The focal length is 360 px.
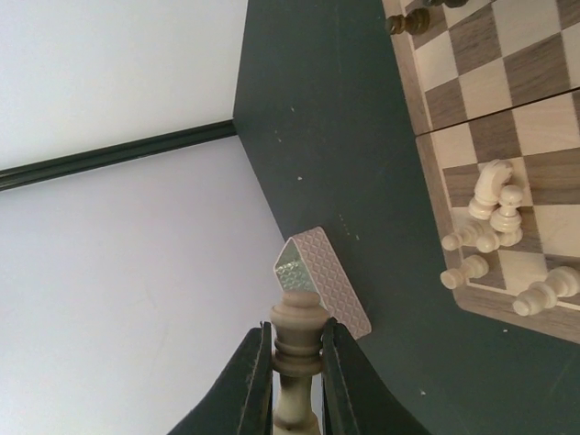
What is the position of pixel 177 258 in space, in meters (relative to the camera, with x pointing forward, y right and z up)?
(0.746, -0.235, -0.085)

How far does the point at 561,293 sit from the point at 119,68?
0.672m

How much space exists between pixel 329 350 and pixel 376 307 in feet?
1.368

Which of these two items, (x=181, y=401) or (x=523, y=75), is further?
(x=181, y=401)

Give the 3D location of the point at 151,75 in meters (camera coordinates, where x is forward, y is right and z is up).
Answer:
(0.652, -0.253, 0.260)

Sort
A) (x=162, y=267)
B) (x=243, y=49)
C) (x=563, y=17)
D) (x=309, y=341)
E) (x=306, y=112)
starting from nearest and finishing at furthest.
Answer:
1. (x=309, y=341)
2. (x=563, y=17)
3. (x=306, y=112)
4. (x=243, y=49)
5. (x=162, y=267)

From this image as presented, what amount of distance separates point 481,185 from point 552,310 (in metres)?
0.088

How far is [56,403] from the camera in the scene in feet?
2.005

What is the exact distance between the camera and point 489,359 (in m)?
0.312

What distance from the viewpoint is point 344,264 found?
51.7cm

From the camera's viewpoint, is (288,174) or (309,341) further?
(288,174)

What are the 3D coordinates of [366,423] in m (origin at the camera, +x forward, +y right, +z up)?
(0.051, 0.011, -0.030)

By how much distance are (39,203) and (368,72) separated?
28.04 inches

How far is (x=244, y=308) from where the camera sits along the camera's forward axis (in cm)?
73.8

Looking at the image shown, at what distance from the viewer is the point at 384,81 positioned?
1.075ft

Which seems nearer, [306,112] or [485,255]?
[485,255]

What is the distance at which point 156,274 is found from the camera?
2.380 ft

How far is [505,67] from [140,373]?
0.709m

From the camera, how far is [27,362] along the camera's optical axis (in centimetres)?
62.3

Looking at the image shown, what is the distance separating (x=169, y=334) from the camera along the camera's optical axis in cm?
69.0

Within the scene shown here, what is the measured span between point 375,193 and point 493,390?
0.215m

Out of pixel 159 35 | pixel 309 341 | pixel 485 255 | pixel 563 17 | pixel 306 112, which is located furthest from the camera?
pixel 159 35

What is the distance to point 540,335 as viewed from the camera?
26.0cm
